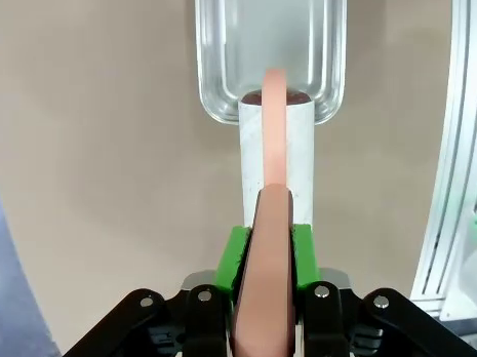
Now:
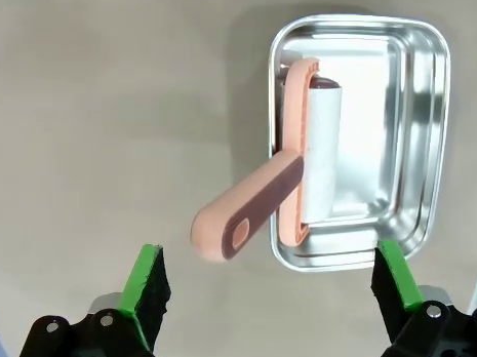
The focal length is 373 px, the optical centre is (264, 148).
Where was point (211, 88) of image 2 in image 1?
out of view
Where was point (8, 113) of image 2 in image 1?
[32, 14]
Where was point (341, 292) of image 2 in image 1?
hidden
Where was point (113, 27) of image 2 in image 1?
out of view
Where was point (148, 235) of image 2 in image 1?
[123, 106]
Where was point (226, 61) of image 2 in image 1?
out of view
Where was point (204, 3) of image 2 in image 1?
out of view
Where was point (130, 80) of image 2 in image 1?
out of view
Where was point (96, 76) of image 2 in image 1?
out of view
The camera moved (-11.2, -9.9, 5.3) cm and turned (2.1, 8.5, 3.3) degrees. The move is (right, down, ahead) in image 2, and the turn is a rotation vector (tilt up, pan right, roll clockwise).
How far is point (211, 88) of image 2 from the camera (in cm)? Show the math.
Same point in image 1: out of view, so can't triangulate
Depth ≈ 28.3 cm
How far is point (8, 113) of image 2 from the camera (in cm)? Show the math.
Same point in image 1: (32, 14)
Lens distortion: too large to triangulate
Depth ≈ 27.3 cm
